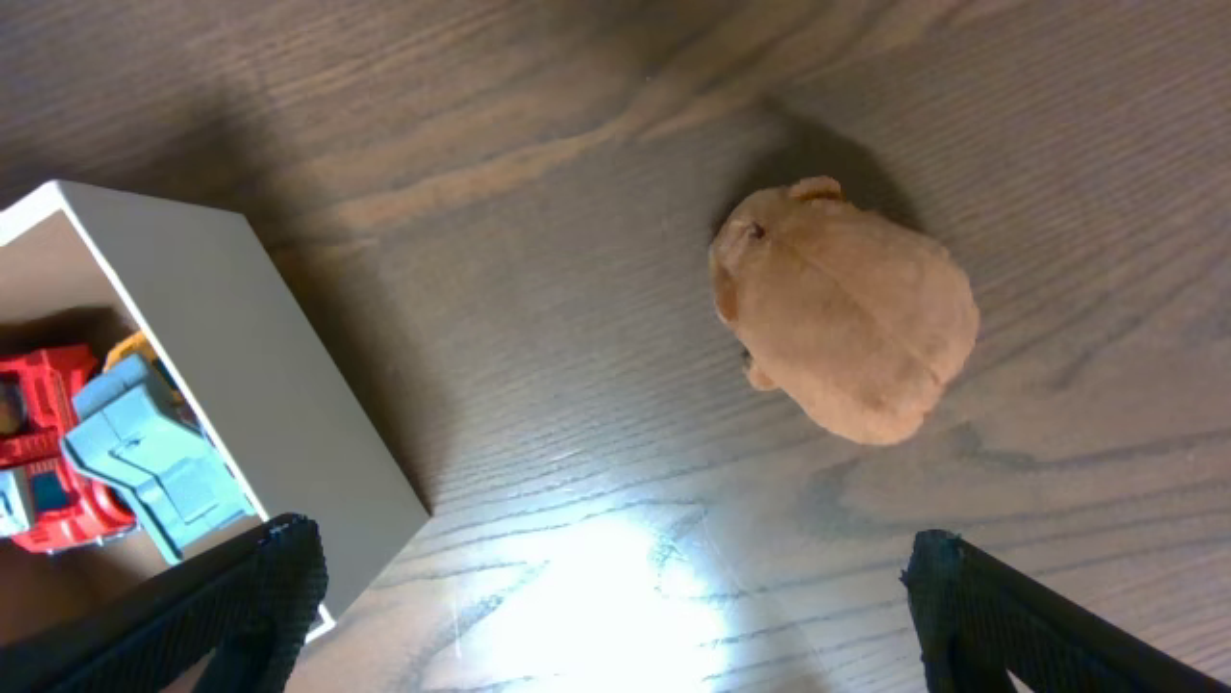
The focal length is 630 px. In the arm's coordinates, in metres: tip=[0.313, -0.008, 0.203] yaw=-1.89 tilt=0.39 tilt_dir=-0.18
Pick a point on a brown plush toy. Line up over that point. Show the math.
Brown plush toy: pixel (843, 301)
Going straight down, the gripper lands at: (636, 395)
Error right in the picture ≈ 0.075 m
Error up in the picture ≈ 0.046 m
Picture right, in the arm's axes = (cos(yaw), sin(yaw)) = (cos(-1.89), sin(-1.89)) = (-0.314, -0.949)
Picture up, in the arm's axes = (-sin(yaw), cos(yaw)) = (0.949, -0.314)
Move = error right · picture right + error up · picture up = 0.075 · (-0.314, -0.949) + 0.046 · (0.949, -0.314) = (0.020, -0.086) m
New position = tip + move = (0.313, -0.008) + (0.020, -0.086) = (0.333, -0.094) m
Length of the move = √(0.020² + (-0.086)²) = 0.088 m
Lined up already (within 0.02 m)? 0.088 ≥ 0.02, so no
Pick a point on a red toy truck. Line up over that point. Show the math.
Red toy truck: pixel (83, 516)
Going straight down, the gripper lands at: (636, 395)
Error right in the picture ≈ -0.235 m
Error up in the picture ≈ -0.048 m
Picture right, in the arm's axes = (cos(yaw), sin(yaw)) = (cos(-1.89), sin(-1.89)) = (-0.314, -0.949)
Picture up, in the arm's axes = (-sin(yaw), cos(yaw)) = (0.949, -0.314)
Move = error right · picture right + error up · picture up = -0.235 · (-0.314, -0.949) + (-0.048) · (0.949, -0.314) = (0.028, 0.238) m
New position = tip + move = (0.313, -0.008) + (0.028, 0.238) = (0.341, 0.230) m
Length of the move = √(0.028² + 0.238²) = 0.240 m
Lined up already (within 0.02 m)? 0.240 ≥ 0.02, so no
